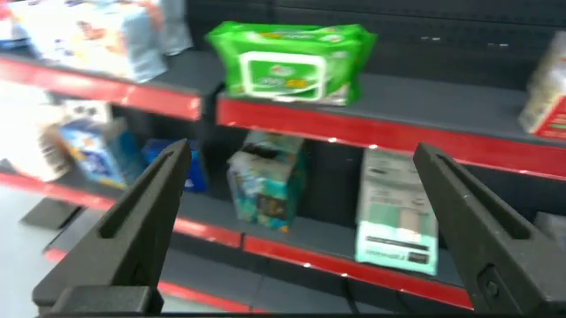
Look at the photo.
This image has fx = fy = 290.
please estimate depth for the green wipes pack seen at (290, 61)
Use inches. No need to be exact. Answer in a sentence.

Along the camera's viewing axis, the green wipes pack seen at (290, 61) is 15 inches out.

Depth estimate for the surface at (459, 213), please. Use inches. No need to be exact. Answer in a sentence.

The surface at (459, 213) lies at roughly 4 inches from the camera.

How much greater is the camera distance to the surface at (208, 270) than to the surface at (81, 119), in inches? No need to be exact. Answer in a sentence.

Along the optical axis, the surface at (208, 270) lies beyond the surface at (81, 119) by 12 inches.

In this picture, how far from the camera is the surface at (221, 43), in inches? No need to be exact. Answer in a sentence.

Relative to the camera, the surface at (221, 43) sits at a depth of 16 inches.

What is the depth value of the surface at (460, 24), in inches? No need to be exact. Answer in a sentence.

In this image, the depth of the surface at (460, 24) is roughly 23 inches.

